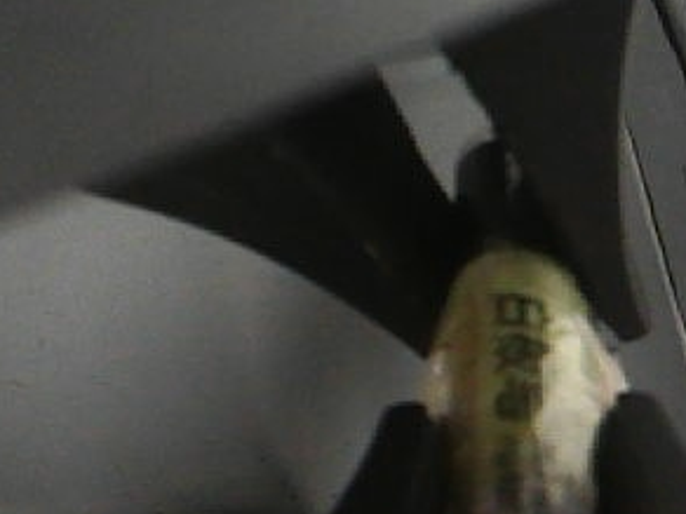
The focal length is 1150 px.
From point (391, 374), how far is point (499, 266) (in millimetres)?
1018

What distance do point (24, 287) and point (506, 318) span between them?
1.185m

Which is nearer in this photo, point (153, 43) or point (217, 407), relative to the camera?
point (153, 43)

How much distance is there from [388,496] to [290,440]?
103.9cm

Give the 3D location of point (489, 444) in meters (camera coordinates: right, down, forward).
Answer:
(0.014, 0.017, 0.107)

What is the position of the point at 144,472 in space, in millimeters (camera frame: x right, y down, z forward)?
(-180, 199, 1128)

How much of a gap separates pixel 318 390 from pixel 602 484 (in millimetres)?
1048

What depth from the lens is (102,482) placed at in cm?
113.2

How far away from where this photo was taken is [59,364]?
1205 millimetres

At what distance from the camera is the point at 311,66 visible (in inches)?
2.54

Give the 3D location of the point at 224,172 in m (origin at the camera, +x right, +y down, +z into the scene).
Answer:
(-0.012, -0.008, 0.116)

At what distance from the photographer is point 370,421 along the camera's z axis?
1120 millimetres

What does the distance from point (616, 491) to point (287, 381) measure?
3.492ft

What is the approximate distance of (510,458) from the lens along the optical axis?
0.105 metres

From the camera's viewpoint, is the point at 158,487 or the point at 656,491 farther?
the point at 158,487

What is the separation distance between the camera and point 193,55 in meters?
0.061

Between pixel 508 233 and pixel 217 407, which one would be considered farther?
pixel 217 407

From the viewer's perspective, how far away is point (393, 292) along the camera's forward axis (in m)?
0.134

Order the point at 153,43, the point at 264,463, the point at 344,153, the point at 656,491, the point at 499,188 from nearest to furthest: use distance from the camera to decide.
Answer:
the point at 153,43
the point at 656,491
the point at 344,153
the point at 499,188
the point at 264,463

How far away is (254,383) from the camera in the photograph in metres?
1.157

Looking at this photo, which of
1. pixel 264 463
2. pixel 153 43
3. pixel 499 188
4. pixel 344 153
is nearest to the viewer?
pixel 153 43

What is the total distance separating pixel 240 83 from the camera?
0.064m

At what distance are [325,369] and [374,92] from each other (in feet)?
3.355
